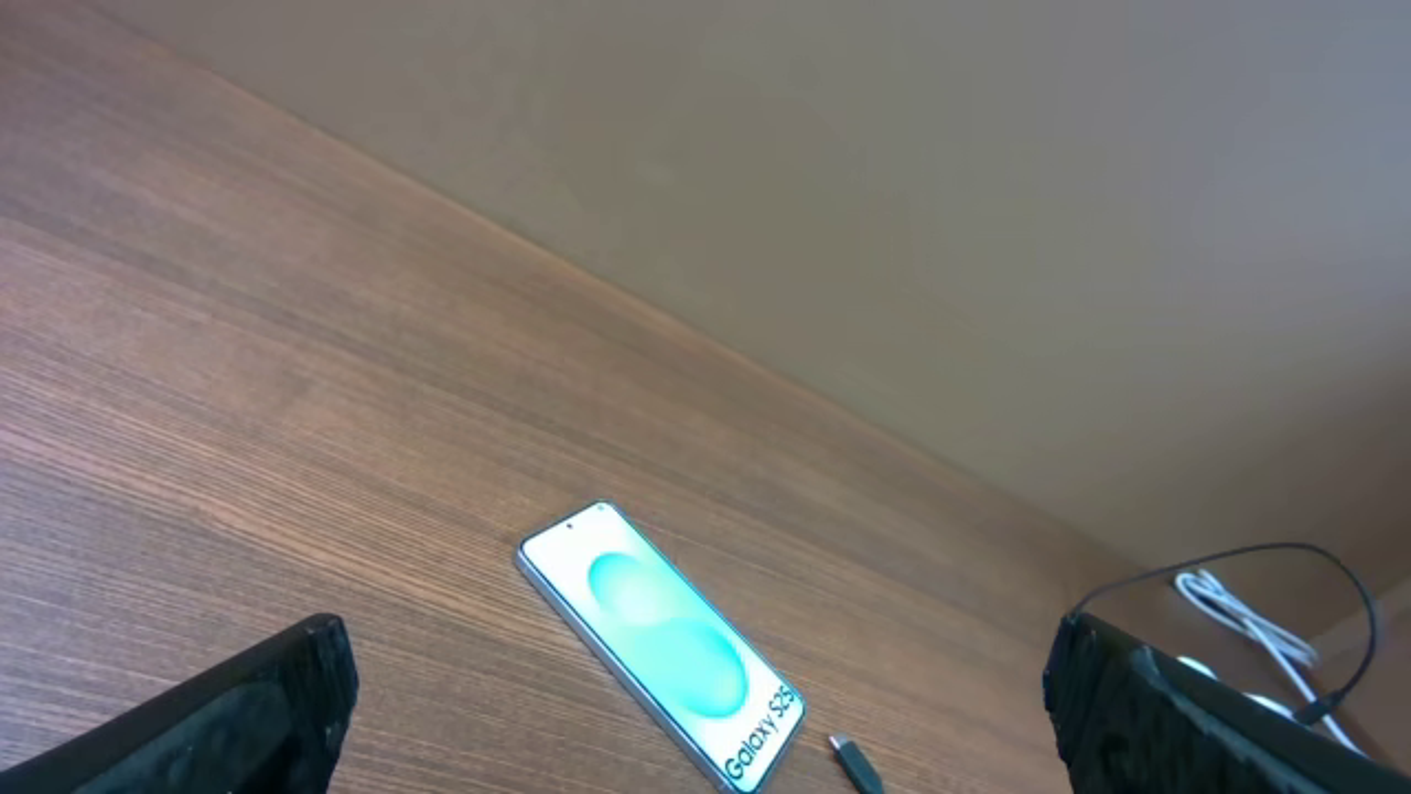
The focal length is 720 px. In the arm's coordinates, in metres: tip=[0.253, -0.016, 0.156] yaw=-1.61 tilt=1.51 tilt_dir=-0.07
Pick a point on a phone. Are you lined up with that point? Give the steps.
Phone: pixel (702, 682)
Where the gripper would land if lowered vertically: below the image
Error right in the image ≈ 0.096 m
Error up in the image ≈ 0.143 m
Image right, in the arm's axes = (cos(yaw), sin(yaw)) = (cos(-1.61), sin(-1.61)) = (-0.039, -0.999)
Image up, in the arm's axes = (-sin(yaw), cos(yaw)) = (0.999, -0.039)
Move = error right × image right + error up × image up = 0.096 × (-0.039, -0.999) + 0.143 × (0.999, -0.039) = (0.139, -0.101) m
Goal = tip + move = (0.253, -0.016) + (0.139, -0.101) = (0.392, -0.117) m
Length of the move = √(0.139² + (-0.101)²) = 0.172 m
Lined up (within 0.02 m)? 0.172 ≥ 0.02, so no
